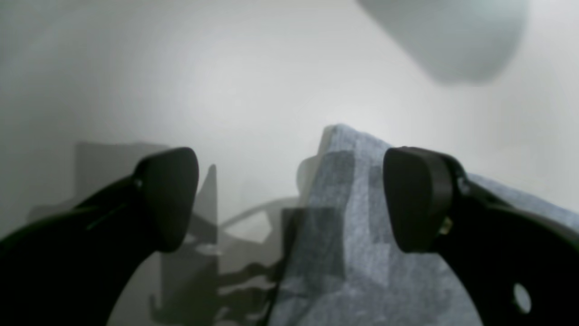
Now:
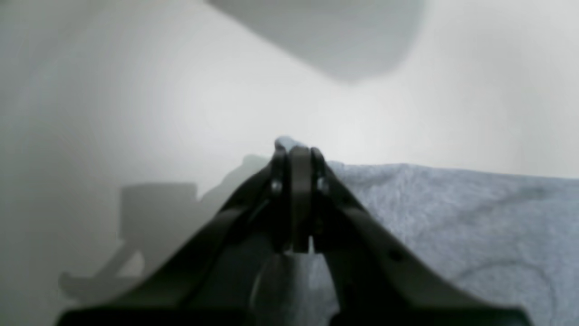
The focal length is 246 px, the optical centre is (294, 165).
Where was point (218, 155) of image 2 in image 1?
[293, 120]
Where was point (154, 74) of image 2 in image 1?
[241, 14]
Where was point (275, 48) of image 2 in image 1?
[380, 18]
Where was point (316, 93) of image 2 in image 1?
[412, 77]
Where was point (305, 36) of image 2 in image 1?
[414, 13]
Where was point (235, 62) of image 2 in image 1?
[335, 22]
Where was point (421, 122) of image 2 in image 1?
[508, 134]
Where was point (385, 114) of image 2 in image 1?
[476, 117]
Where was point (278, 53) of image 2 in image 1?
[383, 25]
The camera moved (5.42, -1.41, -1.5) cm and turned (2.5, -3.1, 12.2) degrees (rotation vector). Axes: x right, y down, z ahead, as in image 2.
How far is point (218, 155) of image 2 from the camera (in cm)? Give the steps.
In image 1: (293, 120)
Lens distortion: small
With the camera's turn undone = (293, 120) rotated by (-2.5, 3.1, -12.2) degrees = (298, 131)
Shift in x = 298 - 218 = 80 px
Pixels from centre = 298 - 294 = 4 px
Depth = (focal length * move right - pixels from centre * move ahead) / shift = (246 * 5.42 - 4 * (-1.5)) / 80 = (1333.32 - (-6)) / 80 = 1339.32 / 80 = 16.7 cm
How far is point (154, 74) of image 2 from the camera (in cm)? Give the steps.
In image 1: (241, 14)
Lens distortion: small
With the camera's turn undone = (241, 14) rotated by (-2.5, 3.1, -12.2) degrees = (227, 43)
Shift in x = 227 - 154 = 73 px
Pixels from centre = 227 - 294 = -67 px
Depth = (focal length * move right - pixels from centre * move ahead) / shift = (246 * 5.42 - (-67) * (-1.5)) / 73 = (1333.32 - 100.5) / 73 = 1232.82 / 73 = 16.9 cm
